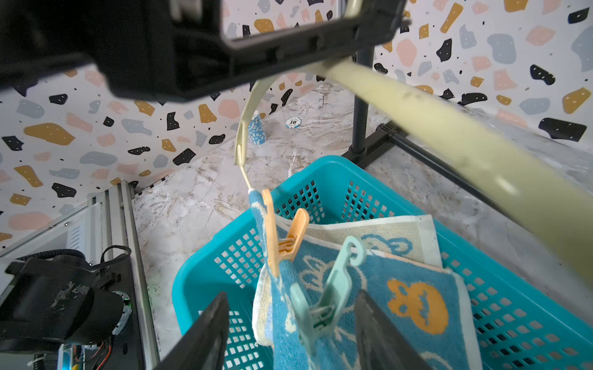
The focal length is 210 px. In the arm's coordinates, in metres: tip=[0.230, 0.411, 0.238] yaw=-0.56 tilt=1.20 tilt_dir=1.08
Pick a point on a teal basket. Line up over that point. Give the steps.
Teal basket: at (530, 334)
Going straight down, the gripper lands at: (324, 352)
Offset right in the picture ~ 0.183 m
Offset up in the picture ~ 0.005 m
Picture right, in the arm's axes = (cos(yaw), sin(yaw)) = (cos(-0.56), sin(-0.56)) = (0.847, -0.531)
Picture up, in the arm's axes = (-sin(yaw), cos(yaw)) = (0.531, 0.847)
Move = offset right * picture right + offset up * picture up = 0.183 * (0.847, -0.531) + 0.005 * (0.531, 0.847) = (0.158, -0.093) m
Target = tip + move = (0.230, 0.411) + (0.158, -0.093) = (0.388, 0.318) m
Length of the move = sqrt(0.158**2 + (-0.093)**2) = 0.183 m
Lined up before the move (within 0.02 m)? 0.183 >= 0.02, so no
